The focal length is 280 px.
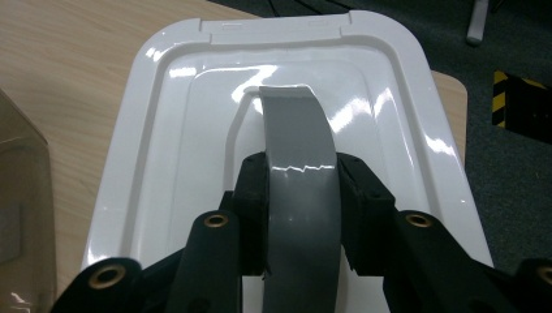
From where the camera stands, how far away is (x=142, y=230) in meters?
0.140

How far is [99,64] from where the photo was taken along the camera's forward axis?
338mm

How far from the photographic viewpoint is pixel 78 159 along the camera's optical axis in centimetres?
27.5

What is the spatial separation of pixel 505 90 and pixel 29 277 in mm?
1649

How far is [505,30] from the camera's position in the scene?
1.494 meters

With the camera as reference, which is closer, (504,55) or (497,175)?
(497,175)

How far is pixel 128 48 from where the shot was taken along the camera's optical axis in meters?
0.353

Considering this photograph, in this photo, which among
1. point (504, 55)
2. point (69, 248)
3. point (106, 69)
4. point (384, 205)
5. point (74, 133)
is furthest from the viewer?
point (504, 55)

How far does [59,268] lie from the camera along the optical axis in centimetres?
22.7

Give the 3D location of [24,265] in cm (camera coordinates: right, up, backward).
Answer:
(-20.1, -8.7, -22.5)

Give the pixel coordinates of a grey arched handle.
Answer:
(301, 162)

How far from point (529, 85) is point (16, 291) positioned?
1775mm

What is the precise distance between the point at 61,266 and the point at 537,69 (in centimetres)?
188.4

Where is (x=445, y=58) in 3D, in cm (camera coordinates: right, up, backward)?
(81.7, 47.0, -134.7)

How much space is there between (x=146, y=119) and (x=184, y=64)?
0.043 metres

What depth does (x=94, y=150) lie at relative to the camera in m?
0.281

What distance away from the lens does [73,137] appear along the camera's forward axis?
286 millimetres

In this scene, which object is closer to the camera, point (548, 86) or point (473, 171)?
point (473, 171)
